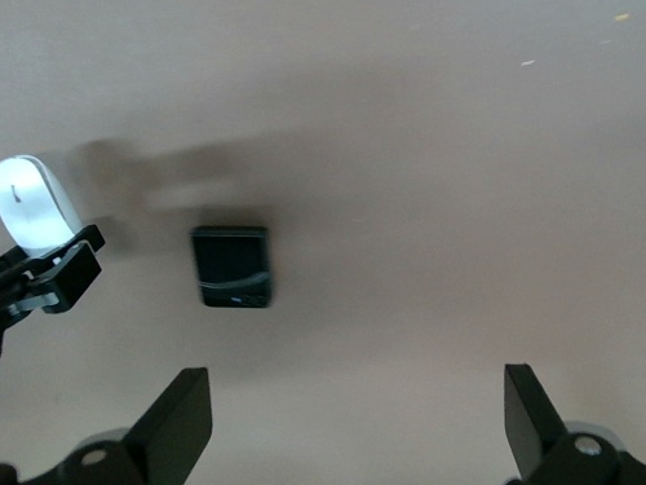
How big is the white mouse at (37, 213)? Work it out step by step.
Physical span ≈ 8.0 cm
Endpoints: (6, 159), (57, 247)
Apparent span = sqrt((57 - 6)^2 + (247 - 159)^2) = 102 px
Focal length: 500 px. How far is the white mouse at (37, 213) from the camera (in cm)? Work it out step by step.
Depth = focal length * physical span / apparent span = 500 * 8.0 / 102 = 39.2 cm
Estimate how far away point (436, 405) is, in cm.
54.2
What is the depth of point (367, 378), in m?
0.535
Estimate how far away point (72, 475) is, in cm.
9.8
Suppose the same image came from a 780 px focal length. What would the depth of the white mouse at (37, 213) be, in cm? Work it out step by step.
Depth = focal length * physical span / apparent span = 780 * 8.0 / 102 = 61.2 cm
